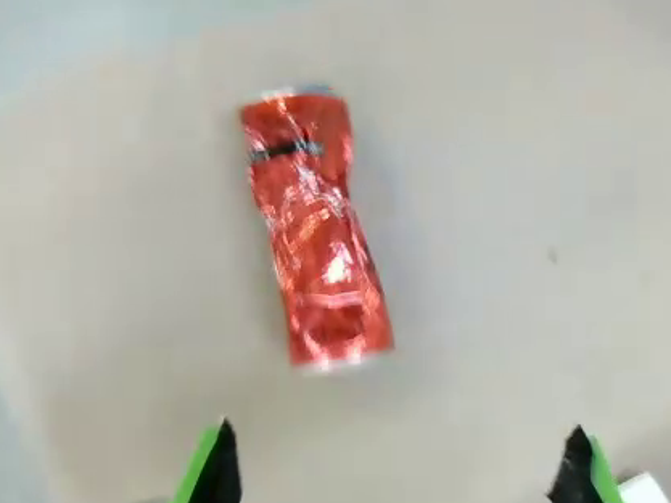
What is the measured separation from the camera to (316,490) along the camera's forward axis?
0.302 m

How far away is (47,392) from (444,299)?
226 millimetres

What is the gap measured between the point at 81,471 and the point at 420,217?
0.238m

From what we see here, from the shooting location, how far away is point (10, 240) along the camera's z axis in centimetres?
29.2

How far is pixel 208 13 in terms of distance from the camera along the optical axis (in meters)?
1.172

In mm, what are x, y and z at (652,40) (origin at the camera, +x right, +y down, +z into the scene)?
(194, -135, 311)

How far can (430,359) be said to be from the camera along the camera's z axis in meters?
0.305

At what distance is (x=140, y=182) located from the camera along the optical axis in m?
0.296

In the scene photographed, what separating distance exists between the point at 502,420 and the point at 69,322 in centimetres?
24.6

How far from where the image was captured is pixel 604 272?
0.310 meters

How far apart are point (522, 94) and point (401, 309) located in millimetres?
137

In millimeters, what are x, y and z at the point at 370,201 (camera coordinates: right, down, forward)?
(18, -26, 303)

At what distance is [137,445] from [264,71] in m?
0.214

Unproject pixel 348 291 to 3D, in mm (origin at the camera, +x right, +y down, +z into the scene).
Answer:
(6, 18, 257)

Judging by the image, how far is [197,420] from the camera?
299 mm

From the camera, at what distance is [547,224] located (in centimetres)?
30.8

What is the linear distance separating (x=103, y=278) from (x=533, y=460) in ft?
0.858

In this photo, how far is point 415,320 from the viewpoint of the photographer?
30.4 centimetres
